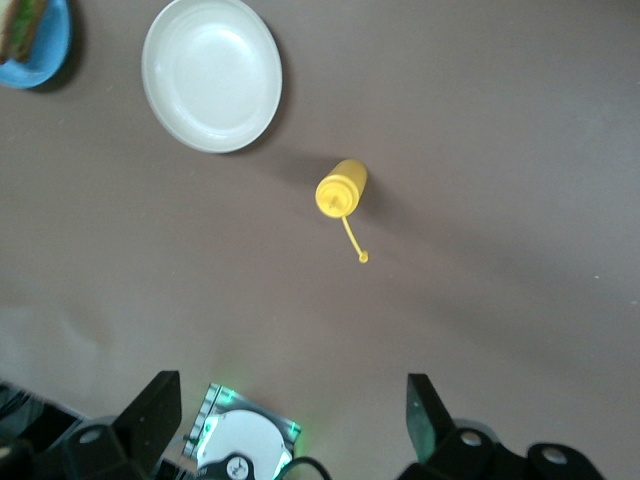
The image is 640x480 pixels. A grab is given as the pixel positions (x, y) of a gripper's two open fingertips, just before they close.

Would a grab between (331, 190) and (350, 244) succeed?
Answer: No

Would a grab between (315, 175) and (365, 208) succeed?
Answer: Yes

